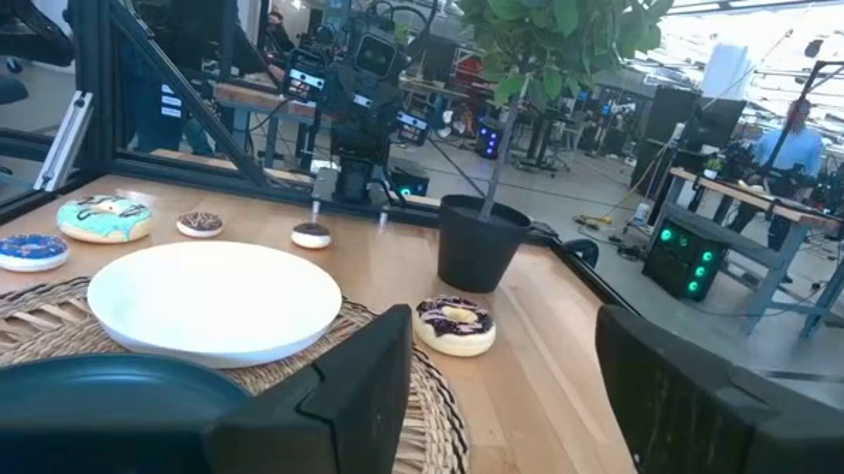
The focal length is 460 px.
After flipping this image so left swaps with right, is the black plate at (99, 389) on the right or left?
right
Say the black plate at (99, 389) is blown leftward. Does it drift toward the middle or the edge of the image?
the edge
